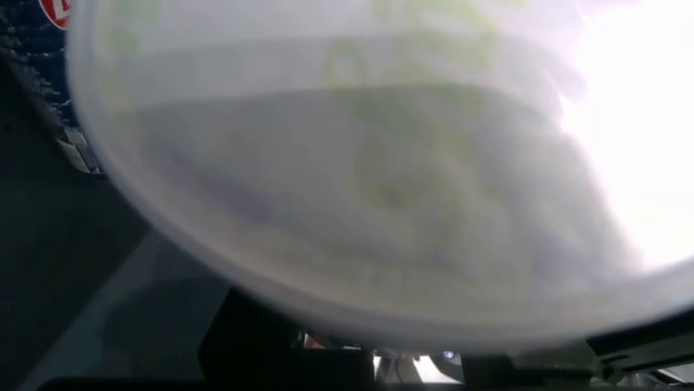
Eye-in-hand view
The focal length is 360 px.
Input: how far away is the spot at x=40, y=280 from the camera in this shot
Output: 244 mm
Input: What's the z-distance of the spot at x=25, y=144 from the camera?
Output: 288 mm
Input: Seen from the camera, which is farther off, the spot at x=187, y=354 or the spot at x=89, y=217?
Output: The spot at x=89, y=217
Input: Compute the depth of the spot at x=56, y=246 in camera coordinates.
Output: 259 mm
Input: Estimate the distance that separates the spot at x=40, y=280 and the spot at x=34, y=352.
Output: 49 mm
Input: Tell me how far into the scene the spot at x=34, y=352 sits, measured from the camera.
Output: 220 mm
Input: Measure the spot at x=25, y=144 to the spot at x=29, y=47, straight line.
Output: 127 mm
